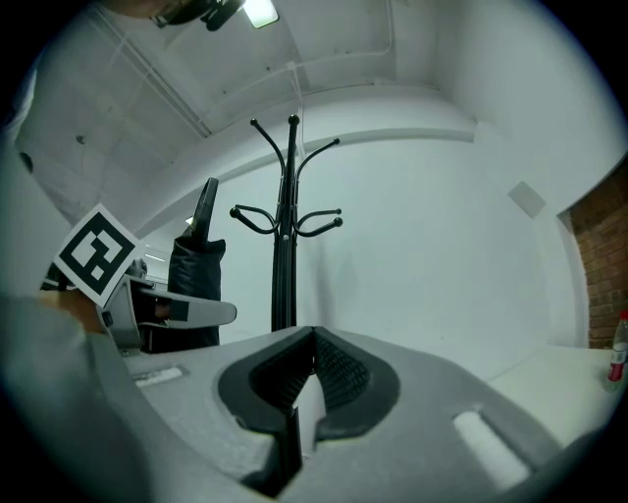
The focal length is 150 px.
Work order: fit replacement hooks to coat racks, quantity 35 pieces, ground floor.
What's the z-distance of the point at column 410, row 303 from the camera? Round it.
51 cm.

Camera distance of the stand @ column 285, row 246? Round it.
34 cm.

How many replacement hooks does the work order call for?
The work order calls for 35 pieces.

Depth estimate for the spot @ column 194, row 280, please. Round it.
14 cm.

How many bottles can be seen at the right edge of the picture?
There is one bottle at the right edge.

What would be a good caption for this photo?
A gripper's view of a black coat rack standing against a plain white wall.

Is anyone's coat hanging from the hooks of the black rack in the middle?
No, its hooks are empty.

